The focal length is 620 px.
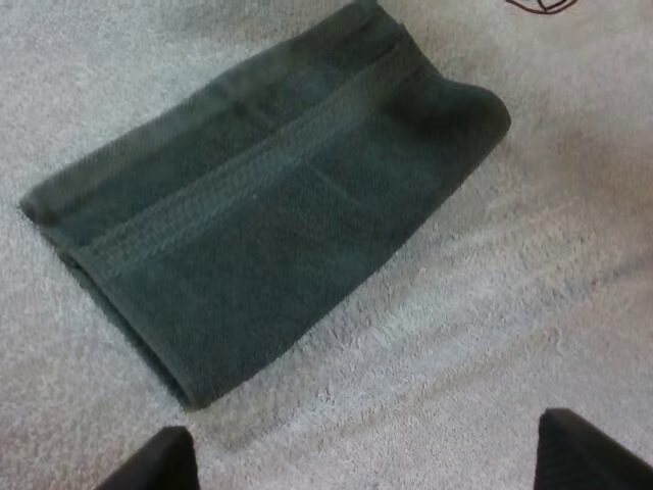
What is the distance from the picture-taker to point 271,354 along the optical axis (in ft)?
1.217

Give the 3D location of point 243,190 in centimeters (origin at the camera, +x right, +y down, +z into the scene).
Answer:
(-6.2, -4.2, 40.0)

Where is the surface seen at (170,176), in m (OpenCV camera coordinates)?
(-0.105, -0.049, 0.388)

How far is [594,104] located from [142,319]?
0.401m

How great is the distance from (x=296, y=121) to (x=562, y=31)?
26.7cm

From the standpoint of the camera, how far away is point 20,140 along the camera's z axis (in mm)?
367

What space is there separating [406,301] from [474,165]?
0.396 ft

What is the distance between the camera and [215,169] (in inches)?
15.67

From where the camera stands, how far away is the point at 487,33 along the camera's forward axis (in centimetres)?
50.7

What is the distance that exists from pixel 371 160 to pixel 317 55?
87mm

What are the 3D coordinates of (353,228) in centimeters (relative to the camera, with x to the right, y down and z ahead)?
(0.9, -1.8, 41.3)

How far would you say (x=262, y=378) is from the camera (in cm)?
37.2

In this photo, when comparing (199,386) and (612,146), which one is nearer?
(199,386)

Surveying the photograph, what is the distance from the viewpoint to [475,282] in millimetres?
438

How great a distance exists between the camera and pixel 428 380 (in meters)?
0.405

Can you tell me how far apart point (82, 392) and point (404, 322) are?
0.199m

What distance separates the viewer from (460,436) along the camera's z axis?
1.318 feet

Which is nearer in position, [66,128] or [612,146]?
[66,128]

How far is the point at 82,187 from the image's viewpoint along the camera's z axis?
367mm

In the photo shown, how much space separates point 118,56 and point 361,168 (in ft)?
0.568
